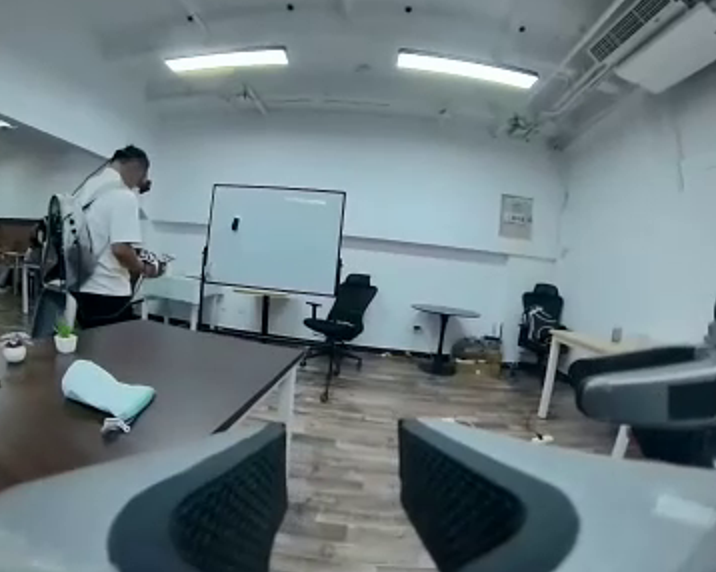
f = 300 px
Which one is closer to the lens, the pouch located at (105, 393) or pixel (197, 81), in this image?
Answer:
The pouch located at (105, 393)
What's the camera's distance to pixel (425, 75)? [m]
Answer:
~2.837 metres
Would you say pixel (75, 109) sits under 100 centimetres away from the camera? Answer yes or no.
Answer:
No
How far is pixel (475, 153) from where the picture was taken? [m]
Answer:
~3.493 metres
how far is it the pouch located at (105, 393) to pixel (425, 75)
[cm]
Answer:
~366.6 centimetres
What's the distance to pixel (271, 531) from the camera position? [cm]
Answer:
~8.5 centimetres
